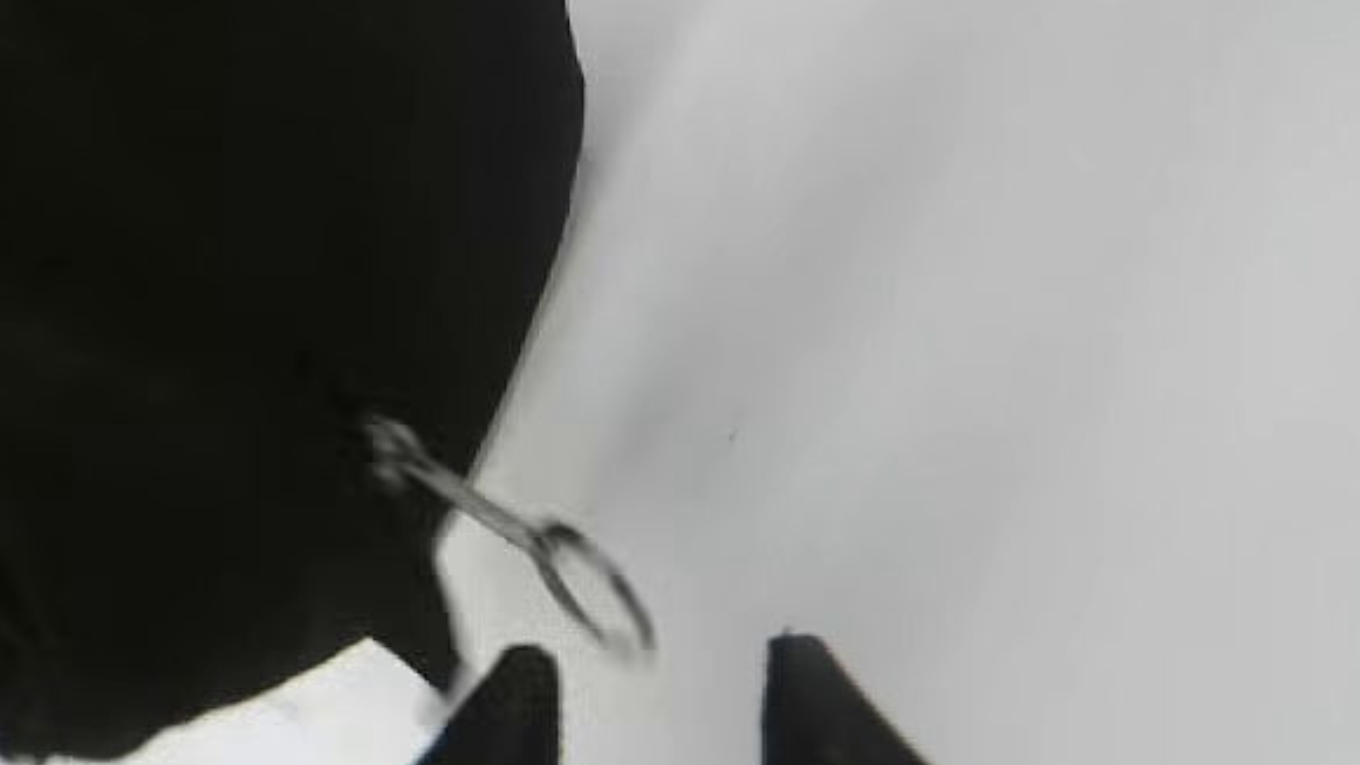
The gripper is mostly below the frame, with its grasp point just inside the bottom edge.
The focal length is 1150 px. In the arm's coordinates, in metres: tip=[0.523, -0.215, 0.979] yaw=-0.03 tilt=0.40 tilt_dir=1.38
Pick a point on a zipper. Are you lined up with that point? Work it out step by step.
Zipper: pixel (510, 533)
Where the gripper would land: (604, 563)
Error right in the image ≈ -0.025 m
Error up in the image ≈ 0.009 m
Image right, in the arm's axes = (cos(yaw), sin(yaw)) = (cos(-0.03), sin(-0.03)) = (1.000, -0.030)
Image up, in the arm's axes = (-sin(yaw), cos(yaw)) = (0.030, 1.000)
Move = error right × image right + error up × image up = -0.025 × (1.000, -0.030) + 0.009 × (0.030, 1.000) = (-0.025, 0.010) m
New position = tip + move = (0.523, -0.215) + (-0.025, 0.010) = (0.498, -0.205) m
Distance to move = √((-0.025)² + 0.010²) = 0.027 m
Lined up (within 0.02 m)? 0.027 ≥ 0.02, so no
